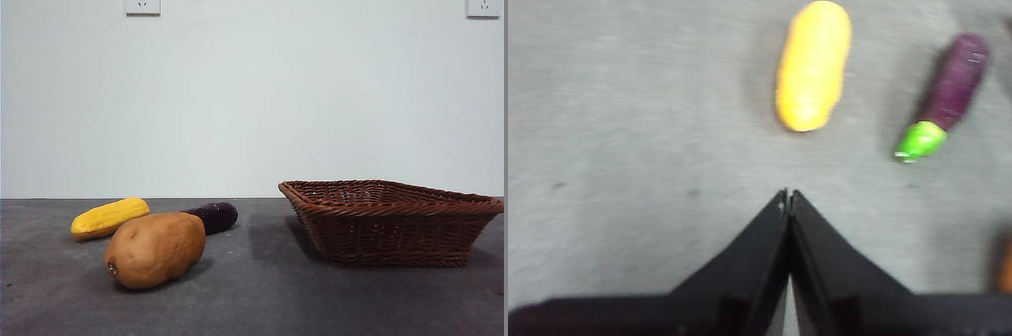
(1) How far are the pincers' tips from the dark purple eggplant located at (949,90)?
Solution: 250mm
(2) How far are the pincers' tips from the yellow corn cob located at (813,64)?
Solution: 201mm
